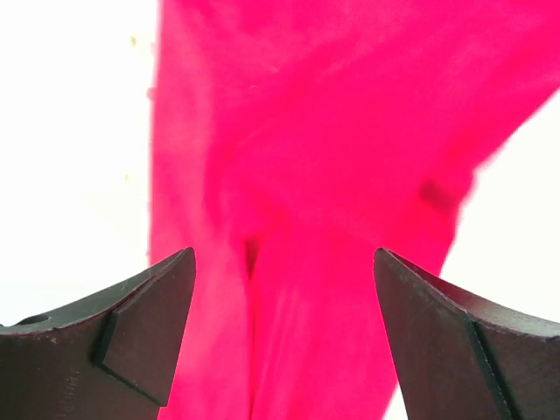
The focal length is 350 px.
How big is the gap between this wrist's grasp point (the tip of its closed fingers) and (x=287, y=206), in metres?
0.11

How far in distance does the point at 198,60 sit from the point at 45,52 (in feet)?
0.46

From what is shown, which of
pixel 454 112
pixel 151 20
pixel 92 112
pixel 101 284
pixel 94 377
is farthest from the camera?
pixel 101 284

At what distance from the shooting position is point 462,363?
0.07 m

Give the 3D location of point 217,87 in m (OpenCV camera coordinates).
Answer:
(-0.051, -0.093, 0.249)

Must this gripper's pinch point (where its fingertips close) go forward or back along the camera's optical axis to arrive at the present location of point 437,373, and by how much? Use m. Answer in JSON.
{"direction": "back", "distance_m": 0.063}

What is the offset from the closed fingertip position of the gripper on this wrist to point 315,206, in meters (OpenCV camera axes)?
(0.022, -0.025, 0.104)

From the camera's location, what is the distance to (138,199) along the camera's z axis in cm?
29.1

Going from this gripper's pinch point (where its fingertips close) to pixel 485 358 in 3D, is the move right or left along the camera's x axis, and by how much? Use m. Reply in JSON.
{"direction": "right", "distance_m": 0.040}

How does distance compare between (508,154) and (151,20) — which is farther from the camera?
(151,20)

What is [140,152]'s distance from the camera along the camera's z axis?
28.0 cm

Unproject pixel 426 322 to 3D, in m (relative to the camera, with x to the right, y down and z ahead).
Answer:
(0.038, 0.029, 0.093)

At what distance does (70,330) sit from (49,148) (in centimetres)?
30.2

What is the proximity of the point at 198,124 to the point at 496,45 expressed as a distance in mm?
202

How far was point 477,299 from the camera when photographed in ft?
0.29

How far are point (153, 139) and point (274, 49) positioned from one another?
0.388 feet

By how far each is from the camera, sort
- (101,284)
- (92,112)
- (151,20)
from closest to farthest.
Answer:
(151,20), (92,112), (101,284)

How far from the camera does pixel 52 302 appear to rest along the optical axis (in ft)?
1.14

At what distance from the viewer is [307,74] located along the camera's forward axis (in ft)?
0.76

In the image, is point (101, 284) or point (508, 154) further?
point (101, 284)

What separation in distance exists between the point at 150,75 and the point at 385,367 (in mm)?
291

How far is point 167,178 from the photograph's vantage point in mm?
279

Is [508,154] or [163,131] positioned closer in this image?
[508,154]

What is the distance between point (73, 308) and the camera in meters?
0.08

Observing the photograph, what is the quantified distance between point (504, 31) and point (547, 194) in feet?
0.34

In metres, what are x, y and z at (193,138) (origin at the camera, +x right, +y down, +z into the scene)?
(-0.072, -0.059, 0.264)

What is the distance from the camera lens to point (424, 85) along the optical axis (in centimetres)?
21.6
